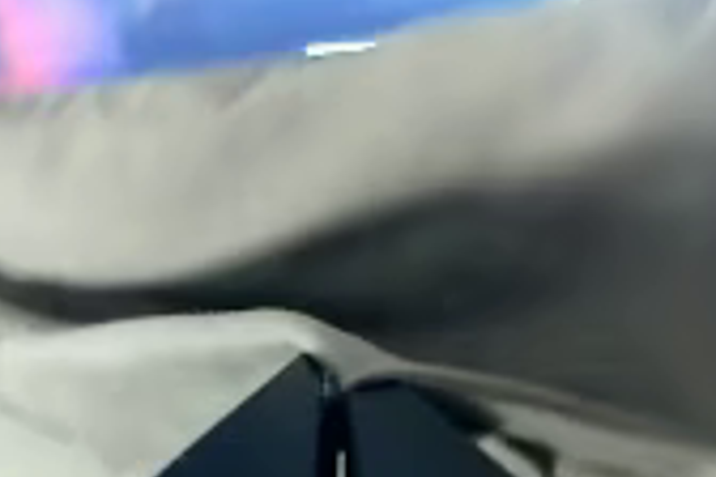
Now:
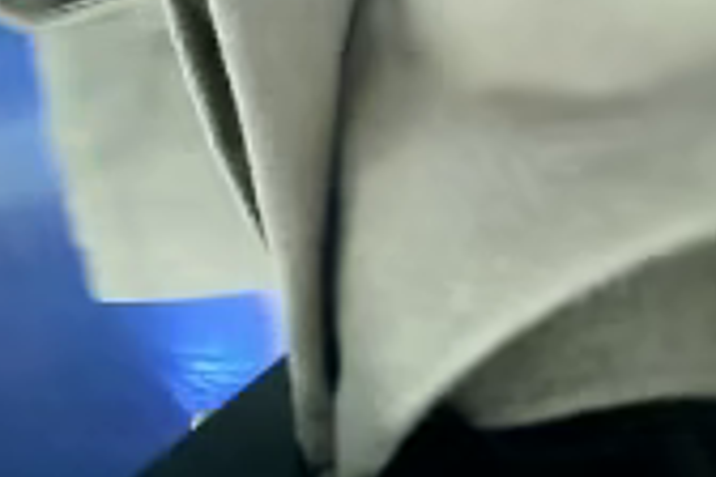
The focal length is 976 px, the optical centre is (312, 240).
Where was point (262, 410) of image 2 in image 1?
on the gripper
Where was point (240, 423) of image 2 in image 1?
on the gripper
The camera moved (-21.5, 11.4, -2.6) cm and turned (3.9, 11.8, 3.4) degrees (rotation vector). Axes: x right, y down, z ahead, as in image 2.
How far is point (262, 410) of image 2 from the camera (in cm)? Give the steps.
In image 1: it moves with the camera, so can't triangulate
Depth ≈ 13.3 cm
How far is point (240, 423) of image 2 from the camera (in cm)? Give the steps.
In image 1: it moves with the camera, so can't triangulate
Depth ≈ 12.8 cm
